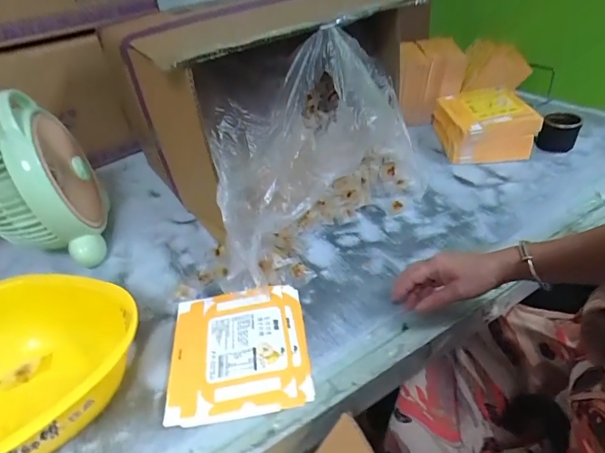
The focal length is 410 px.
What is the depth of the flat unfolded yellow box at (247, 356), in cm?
48.2
